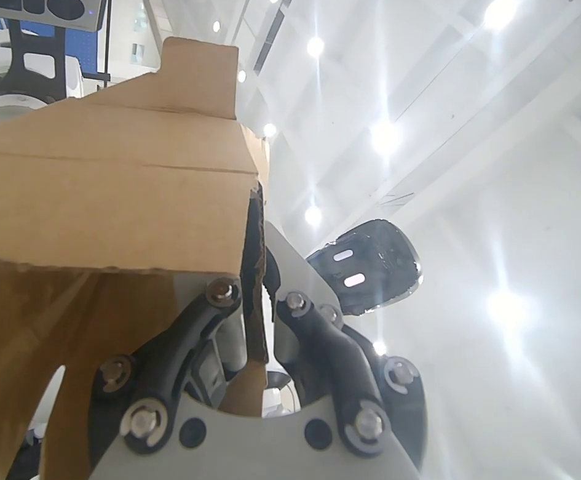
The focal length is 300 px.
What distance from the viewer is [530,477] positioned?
336.6cm

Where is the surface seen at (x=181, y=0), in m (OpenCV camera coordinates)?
(-2.299, -5.111, 5.659)

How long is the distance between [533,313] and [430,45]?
3.601 m

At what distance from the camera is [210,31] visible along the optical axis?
5.574 meters

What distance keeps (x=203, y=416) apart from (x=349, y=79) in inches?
205.99

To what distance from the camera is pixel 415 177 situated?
14.736 feet

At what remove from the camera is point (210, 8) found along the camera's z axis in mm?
5400

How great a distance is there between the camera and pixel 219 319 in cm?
8.8

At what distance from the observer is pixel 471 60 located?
146.56 inches

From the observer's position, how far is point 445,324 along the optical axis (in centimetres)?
424.0

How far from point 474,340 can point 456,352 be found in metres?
0.286

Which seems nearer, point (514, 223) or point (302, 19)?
point (514, 223)

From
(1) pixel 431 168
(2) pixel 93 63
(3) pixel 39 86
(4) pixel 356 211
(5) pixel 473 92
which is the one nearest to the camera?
(3) pixel 39 86

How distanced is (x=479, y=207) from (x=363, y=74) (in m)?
2.520

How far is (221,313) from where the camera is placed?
0.292 ft

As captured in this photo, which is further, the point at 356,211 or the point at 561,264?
the point at 356,211

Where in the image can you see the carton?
[66, 186]

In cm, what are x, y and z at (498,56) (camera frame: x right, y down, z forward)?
(253.7, -221.8, 355.7)
